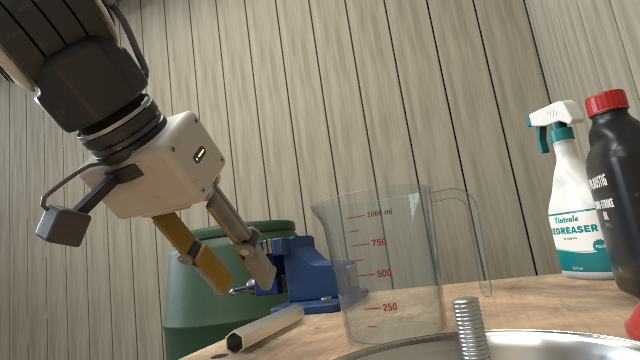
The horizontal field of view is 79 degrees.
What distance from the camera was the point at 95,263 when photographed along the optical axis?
1903 millimetres

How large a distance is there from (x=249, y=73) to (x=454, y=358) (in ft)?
5.33

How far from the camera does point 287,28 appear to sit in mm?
1637

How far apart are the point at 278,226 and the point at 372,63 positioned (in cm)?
72.4

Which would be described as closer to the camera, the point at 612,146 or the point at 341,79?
the point at 612,146

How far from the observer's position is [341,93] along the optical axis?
4.955 feet

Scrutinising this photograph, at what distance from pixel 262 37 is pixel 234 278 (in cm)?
107.2

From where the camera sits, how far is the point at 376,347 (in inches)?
8.18

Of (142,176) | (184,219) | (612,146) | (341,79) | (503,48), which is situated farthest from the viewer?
(184,219)

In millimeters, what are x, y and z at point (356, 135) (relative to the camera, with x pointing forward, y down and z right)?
(1468, -168, 138)

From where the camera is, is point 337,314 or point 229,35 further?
point 229,35

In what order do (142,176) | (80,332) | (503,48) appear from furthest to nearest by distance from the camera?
(80,332), (503,48), (142,176)

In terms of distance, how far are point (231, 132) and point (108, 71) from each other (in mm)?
1440

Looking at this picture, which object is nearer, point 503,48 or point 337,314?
point 337,314

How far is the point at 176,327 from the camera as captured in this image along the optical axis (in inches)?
42.56

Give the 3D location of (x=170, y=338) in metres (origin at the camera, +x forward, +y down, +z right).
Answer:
(1.111, 0.452, -0.427)

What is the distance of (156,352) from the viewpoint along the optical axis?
1.71 metres

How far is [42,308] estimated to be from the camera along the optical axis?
2.01m

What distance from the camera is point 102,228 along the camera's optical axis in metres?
1.91

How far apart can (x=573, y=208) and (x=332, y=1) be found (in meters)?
1.30

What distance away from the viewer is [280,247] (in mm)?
646

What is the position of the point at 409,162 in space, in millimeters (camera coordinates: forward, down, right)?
(1381, -62, 318)

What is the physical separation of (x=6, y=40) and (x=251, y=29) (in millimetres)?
1585
